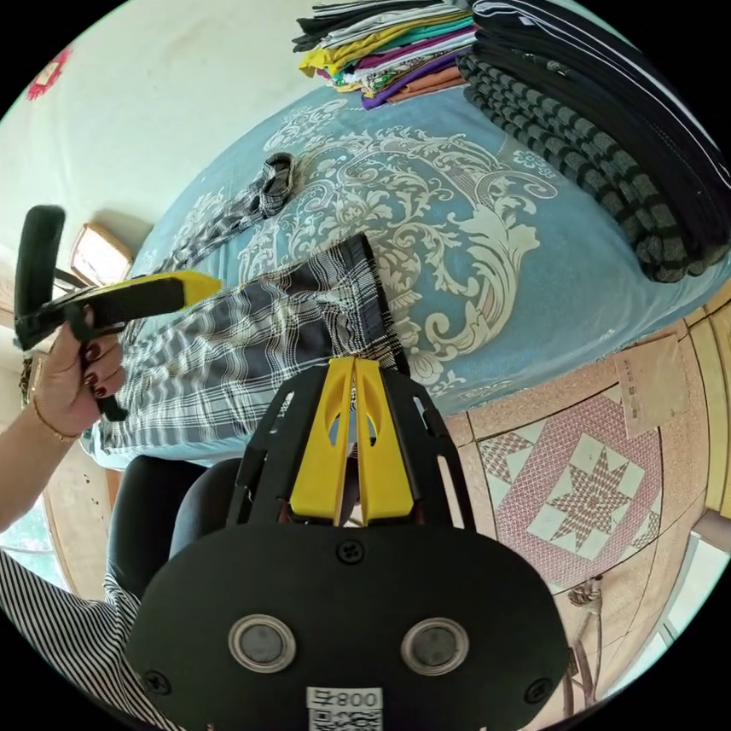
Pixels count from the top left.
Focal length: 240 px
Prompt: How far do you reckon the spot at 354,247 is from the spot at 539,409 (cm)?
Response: Approx. 69.5 centimetres

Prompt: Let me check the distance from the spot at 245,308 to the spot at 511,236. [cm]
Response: Approx. 30.6 centimetres

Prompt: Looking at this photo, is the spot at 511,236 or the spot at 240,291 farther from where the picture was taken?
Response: The spot at 240,291

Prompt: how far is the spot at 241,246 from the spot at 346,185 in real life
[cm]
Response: Approx. 20.1 centimetres

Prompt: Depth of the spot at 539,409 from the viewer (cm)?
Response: Approx. 59.6 centimetres

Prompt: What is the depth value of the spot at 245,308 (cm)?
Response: Approx. 27.9 centimetres

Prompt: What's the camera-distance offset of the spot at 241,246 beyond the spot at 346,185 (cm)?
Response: Approx. 7.2 centimetres

